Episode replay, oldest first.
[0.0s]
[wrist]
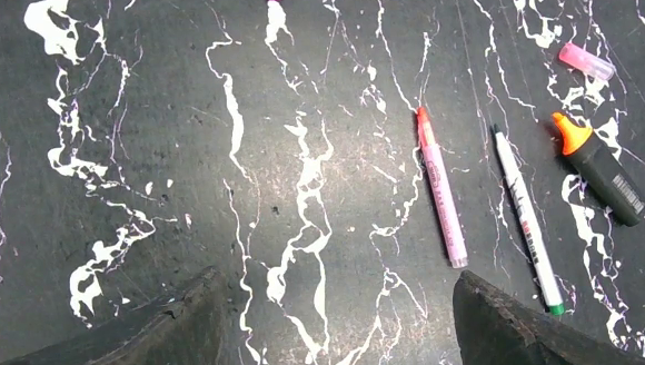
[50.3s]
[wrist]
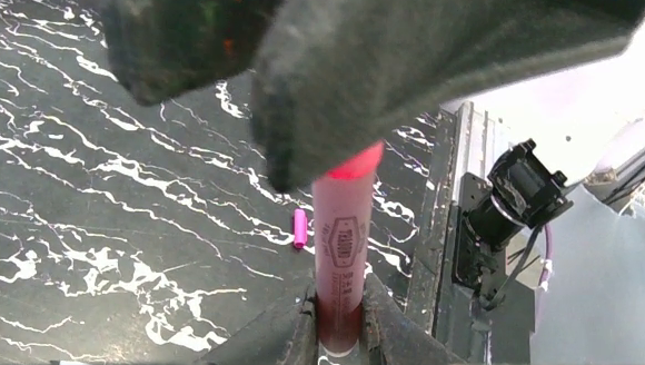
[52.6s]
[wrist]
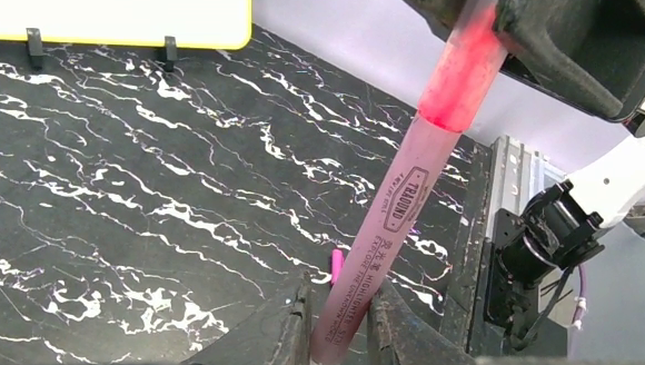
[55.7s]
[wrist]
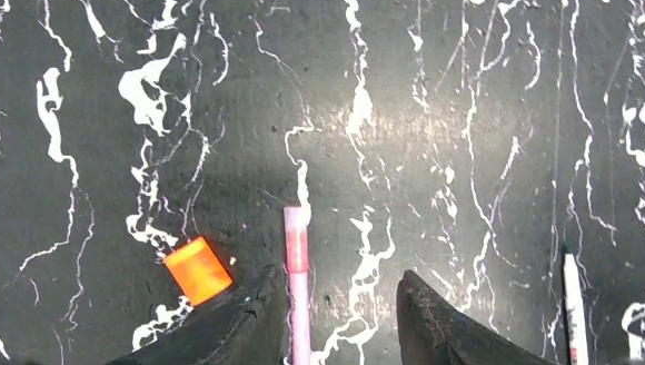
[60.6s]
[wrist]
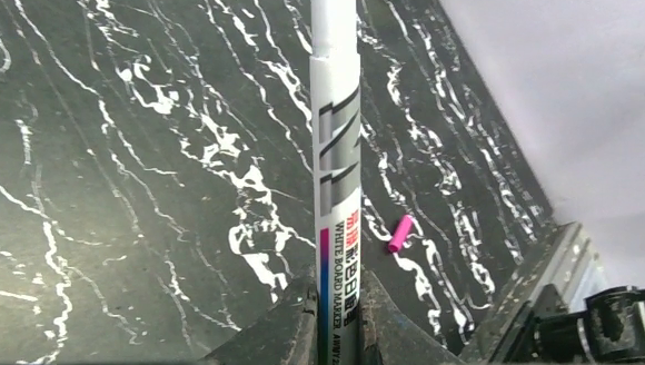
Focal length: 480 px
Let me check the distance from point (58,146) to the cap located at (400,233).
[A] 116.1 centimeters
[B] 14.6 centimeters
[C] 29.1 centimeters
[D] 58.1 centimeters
C

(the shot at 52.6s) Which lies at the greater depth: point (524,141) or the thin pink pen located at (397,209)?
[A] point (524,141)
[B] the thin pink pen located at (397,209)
A

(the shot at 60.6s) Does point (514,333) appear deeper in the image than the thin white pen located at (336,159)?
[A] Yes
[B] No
A

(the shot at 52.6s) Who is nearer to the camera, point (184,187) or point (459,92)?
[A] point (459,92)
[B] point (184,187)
A

